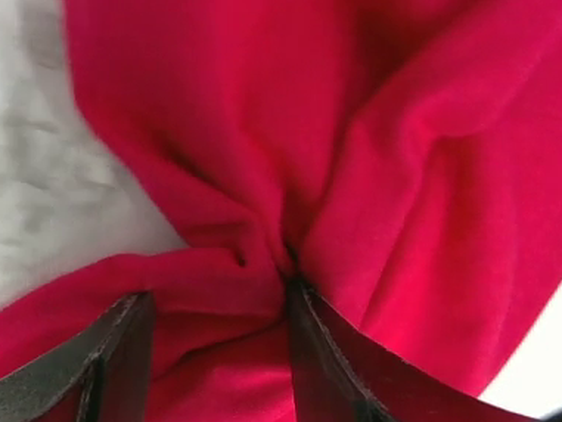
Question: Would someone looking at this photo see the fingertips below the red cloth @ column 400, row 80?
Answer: Yes.

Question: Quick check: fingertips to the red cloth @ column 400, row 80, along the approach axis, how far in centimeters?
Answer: Estimated 2.9cm.

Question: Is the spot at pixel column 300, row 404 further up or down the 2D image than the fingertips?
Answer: The spot at pixel column 300, row 404 is further down in the 2D image.

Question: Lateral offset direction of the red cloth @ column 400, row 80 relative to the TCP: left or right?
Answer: For the red cloth @ column 400, row 80, it's right.

